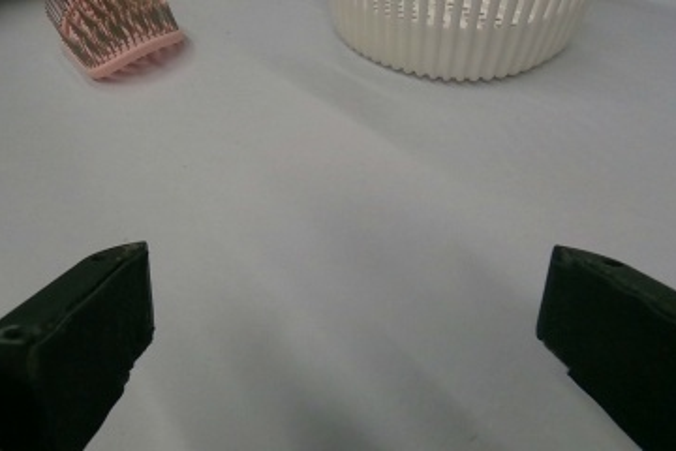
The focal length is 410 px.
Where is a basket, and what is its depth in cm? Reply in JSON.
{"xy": [449, 40], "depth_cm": 19.9}
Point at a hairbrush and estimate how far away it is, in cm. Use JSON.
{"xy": [111, 31], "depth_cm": 27.7}
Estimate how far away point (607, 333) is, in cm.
7.4
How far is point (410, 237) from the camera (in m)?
0.162
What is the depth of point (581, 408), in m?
0.118
